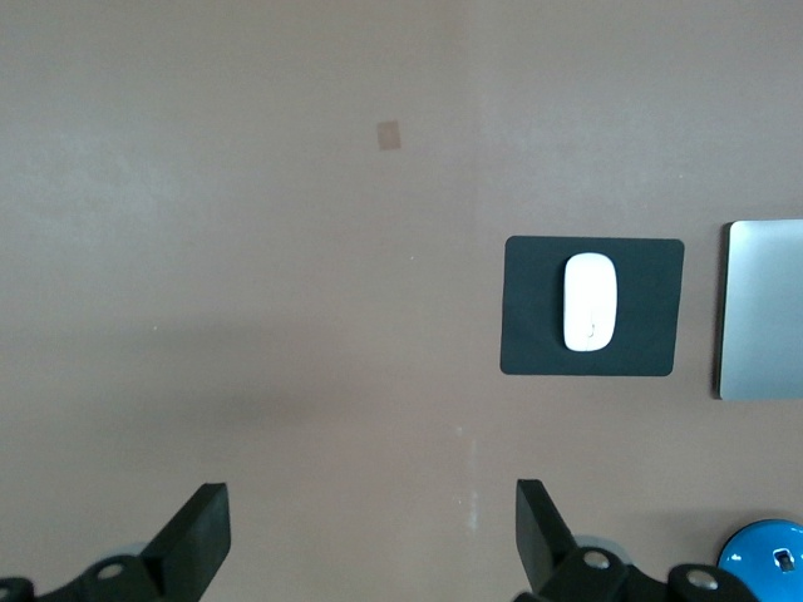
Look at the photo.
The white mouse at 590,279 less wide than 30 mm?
nope
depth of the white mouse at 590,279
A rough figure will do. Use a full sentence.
The white mouse at 590,279 sits 542 mm from the camera.
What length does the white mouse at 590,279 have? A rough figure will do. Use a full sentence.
The real-world length of the white mouse at 590,279 comes to approximately 111 mm.
